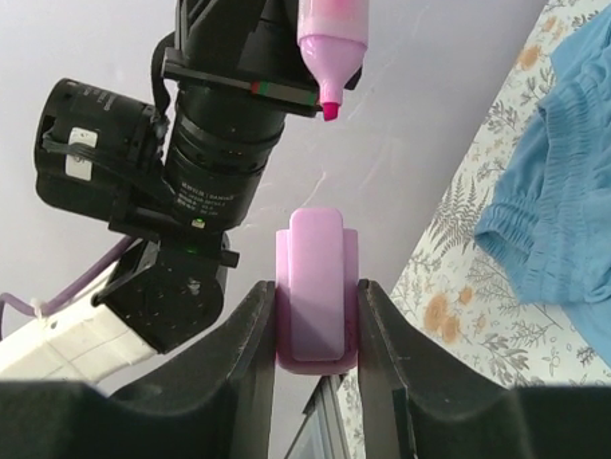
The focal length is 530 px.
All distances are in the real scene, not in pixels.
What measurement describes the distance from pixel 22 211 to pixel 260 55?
55.5 centimetres

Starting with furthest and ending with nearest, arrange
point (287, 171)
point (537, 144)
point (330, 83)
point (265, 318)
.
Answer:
1. point (287, 171)
2. point (537, 144)
3. point (330, 83)
4. point (265, 318)

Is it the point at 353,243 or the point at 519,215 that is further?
the point at 519,215

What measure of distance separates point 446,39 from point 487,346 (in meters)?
0.365

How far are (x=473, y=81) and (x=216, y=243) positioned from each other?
1.508 ft

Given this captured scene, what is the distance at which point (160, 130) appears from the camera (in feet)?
0.985

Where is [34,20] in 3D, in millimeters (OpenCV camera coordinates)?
(-296, -227, 578)

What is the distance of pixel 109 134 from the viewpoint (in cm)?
28.6

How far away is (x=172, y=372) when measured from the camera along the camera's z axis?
0.083 meters

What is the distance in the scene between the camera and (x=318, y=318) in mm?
136

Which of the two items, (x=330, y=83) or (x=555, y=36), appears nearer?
(x=330, y=83)

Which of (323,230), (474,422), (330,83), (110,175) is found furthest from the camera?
(110,175)

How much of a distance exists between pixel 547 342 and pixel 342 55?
1.099ft

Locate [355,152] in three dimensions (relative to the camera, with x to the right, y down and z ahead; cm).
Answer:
(6.5, -9.8, 67.1)

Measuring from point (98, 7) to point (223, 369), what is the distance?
59.8 cm

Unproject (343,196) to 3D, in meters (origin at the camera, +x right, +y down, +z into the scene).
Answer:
(0.051, -0.043, 0.695)

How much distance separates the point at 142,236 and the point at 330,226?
198mm

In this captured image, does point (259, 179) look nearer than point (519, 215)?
Yes

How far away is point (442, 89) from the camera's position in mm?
646

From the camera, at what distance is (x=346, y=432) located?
69.8 centimetres

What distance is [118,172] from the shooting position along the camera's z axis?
0.946 feet

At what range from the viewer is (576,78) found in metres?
0.421

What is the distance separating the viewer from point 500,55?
634 mm
